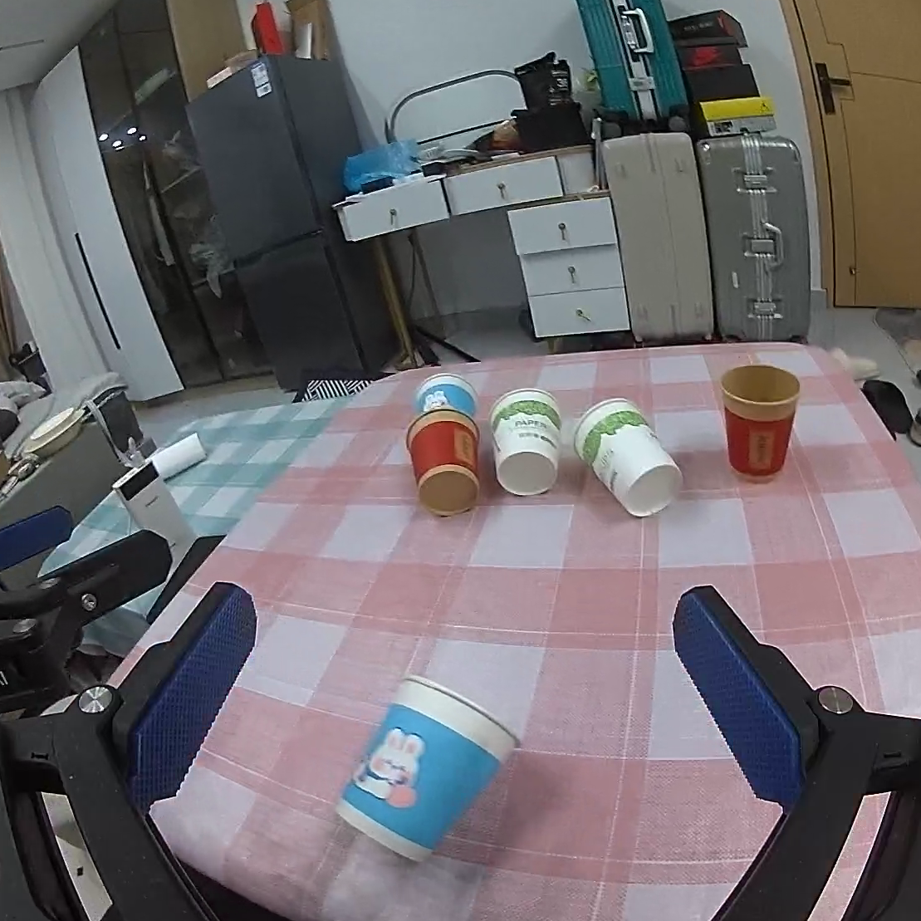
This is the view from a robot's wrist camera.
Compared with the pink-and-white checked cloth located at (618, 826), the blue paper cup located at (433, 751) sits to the left in the photo.
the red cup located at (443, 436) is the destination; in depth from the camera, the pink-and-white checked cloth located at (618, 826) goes farther
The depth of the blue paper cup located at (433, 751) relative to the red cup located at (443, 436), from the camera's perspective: closer.
